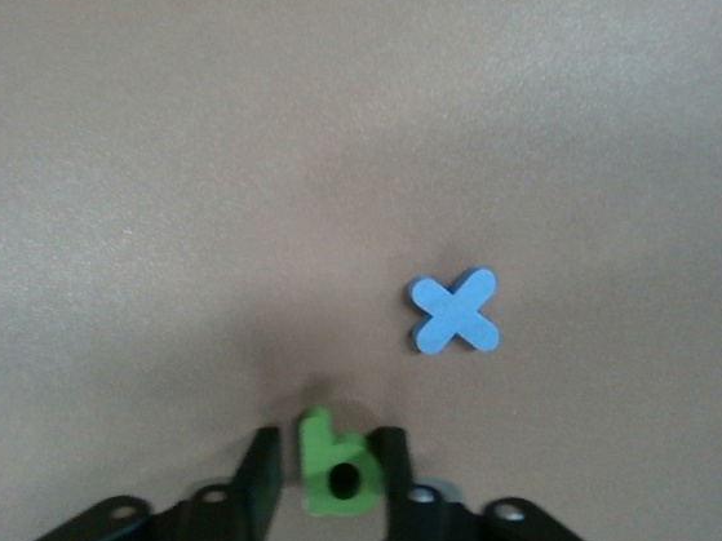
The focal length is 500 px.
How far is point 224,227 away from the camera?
5.73 inches

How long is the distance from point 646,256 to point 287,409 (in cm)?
11.8

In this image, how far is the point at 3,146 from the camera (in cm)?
14.2

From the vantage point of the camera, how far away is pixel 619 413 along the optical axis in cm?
15.5

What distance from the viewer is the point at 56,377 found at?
14.9 cm

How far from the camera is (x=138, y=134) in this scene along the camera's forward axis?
142 millimetres

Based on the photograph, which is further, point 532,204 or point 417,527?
point 532,204

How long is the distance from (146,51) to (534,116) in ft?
0.36

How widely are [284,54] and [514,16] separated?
65mm

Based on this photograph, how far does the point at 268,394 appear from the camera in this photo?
151 millimetres

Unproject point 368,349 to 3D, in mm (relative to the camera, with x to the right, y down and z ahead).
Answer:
(2, 24, 150)

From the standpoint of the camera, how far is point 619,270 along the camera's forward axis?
149mm

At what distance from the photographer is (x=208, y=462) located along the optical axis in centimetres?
15.3

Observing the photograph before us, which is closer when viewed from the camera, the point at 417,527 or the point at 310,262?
the point at 417,527

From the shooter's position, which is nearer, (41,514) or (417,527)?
(417,527)

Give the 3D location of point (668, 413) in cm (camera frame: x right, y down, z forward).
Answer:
(9.7, 4.5, 15.5)

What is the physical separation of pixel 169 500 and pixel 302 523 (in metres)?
0.04

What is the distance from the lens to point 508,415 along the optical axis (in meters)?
0.15

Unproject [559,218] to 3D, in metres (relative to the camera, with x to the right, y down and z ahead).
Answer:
(0.059, -0.015, 0.147)

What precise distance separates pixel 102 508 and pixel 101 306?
2.40 inches

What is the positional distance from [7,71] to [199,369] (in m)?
0.10
